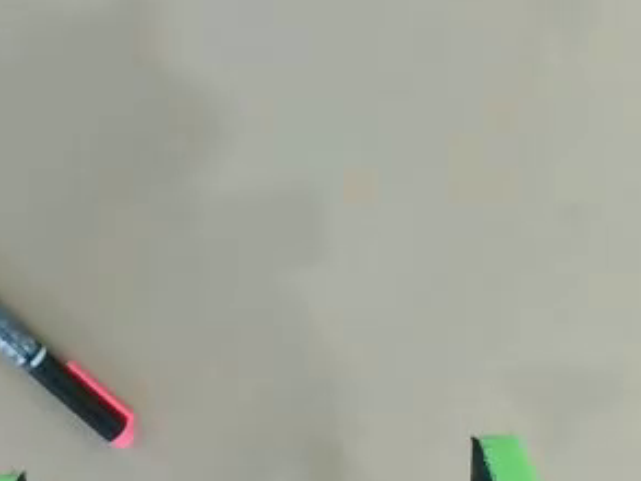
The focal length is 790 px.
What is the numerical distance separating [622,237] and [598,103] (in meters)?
0.060

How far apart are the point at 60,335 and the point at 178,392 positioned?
0.051 meters

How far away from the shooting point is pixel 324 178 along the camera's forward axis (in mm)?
287

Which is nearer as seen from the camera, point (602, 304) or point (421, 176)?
point (421, 176)

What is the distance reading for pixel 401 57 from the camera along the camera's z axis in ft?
0.921

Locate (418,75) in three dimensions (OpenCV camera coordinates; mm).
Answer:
(36, -60, 285)

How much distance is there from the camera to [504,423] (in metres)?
0.341

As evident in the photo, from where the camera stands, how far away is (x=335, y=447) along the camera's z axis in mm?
322

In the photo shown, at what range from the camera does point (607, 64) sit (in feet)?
0.993

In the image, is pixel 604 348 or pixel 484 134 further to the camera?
pixel 604 348

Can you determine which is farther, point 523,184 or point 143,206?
point 523,184

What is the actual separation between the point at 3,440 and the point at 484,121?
0.222 m

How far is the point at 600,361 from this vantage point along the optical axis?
0.346 meters

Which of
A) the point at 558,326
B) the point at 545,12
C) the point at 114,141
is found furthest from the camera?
the point at 558,326

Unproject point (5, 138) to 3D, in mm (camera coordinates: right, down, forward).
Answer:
(-106, -35, 253)

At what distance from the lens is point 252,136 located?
27.5cm

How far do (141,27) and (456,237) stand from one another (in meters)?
0.142

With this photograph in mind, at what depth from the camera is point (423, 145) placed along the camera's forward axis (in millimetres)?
293

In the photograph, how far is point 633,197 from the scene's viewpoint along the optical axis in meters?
0.324

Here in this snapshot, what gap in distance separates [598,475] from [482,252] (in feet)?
0.474

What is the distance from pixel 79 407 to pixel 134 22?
0.139 m

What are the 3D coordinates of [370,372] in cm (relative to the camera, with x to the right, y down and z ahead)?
(2.1, 5.3, 31.5)

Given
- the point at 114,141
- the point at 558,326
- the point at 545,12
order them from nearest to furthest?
the point at 114,141 → the point at 545,12 → the point at 558,326
